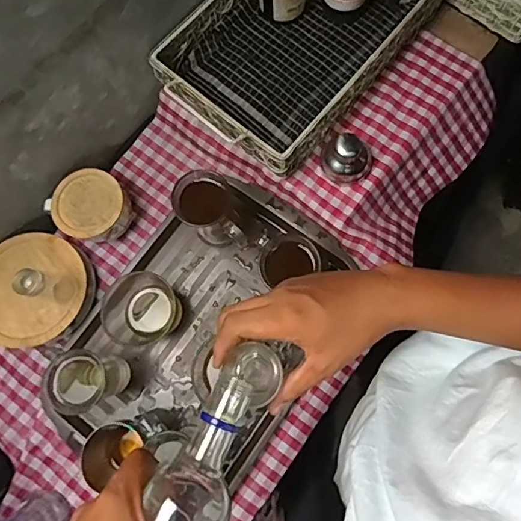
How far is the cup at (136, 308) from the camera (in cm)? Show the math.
Opposite edges: (99, 311), (183, 311)
Actual size: about 11.4 cm
Apparent size = 183 - 99 = 84 px
Focal length: about 480 px
Depth = focal length * actual size / apparent size = 480 * 11.4 / 84 = 65.1 cm
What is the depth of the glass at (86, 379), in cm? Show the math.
Opposite edges: (42, 383), (129, 382)
Actual size: about 11.3 cm
Apparent size = sqrt((129 - 42)^2 + (383 - 382)^2) = 87 px
Depth = focal length * actual size / apparent size = 480 * 11.3 / 87 = 62.3 cm
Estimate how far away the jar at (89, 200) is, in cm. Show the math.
Opposite edges: (69, 174), (115, 239)
Actual size: about 11.7 cm
Apparent size = sqrt((115 - 69)^2 + (239 - 174)^2) = 80 px
Depth = focal length * actual size / apparent size = 480 * 11.7 / 80 = 70.2 cm
